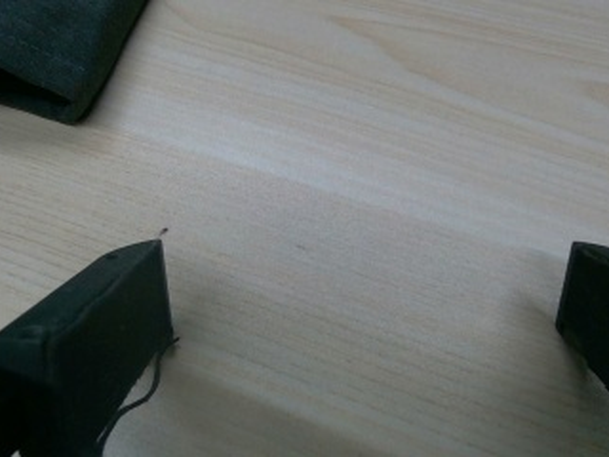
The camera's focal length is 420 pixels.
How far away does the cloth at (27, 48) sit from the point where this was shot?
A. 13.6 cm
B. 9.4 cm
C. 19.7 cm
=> A
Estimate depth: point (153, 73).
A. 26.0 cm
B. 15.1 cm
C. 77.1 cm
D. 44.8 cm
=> B
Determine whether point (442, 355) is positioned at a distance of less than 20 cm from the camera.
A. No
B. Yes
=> B
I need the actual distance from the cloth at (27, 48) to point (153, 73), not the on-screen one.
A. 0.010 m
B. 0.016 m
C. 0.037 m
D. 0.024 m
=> C
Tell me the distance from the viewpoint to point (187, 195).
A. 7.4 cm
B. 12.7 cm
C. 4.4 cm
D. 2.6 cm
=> B
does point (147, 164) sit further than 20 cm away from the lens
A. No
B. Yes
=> A
